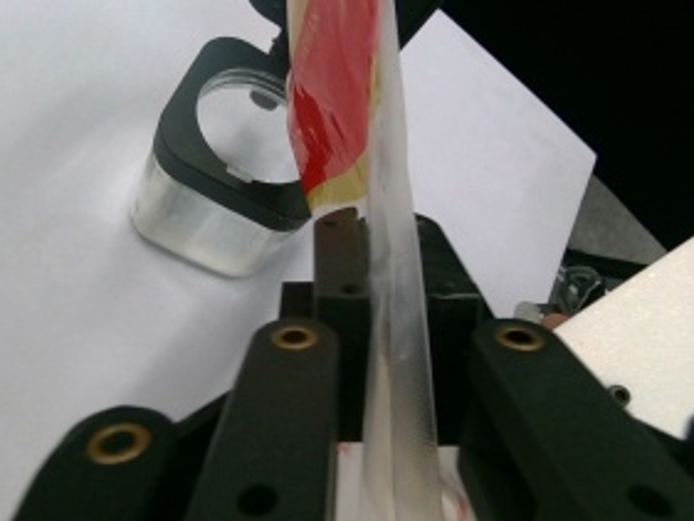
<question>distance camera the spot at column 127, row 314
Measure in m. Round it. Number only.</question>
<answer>0.24</answer>
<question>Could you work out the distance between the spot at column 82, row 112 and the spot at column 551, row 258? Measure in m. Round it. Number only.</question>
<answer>0.33</answer>
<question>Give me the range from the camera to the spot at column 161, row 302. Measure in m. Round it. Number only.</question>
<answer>0.25</answer>
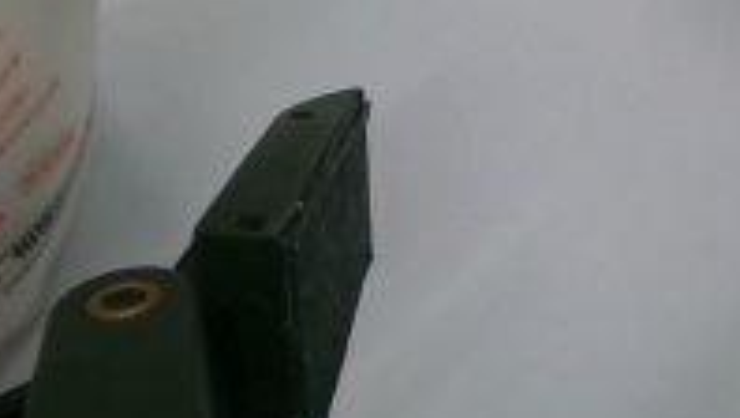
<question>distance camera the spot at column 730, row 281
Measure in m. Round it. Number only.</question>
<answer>0.19</answer>
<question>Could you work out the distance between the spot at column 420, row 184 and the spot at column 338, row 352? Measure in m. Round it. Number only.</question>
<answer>0.10</answer>
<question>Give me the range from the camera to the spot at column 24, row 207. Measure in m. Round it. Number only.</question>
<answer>0.14</answer>
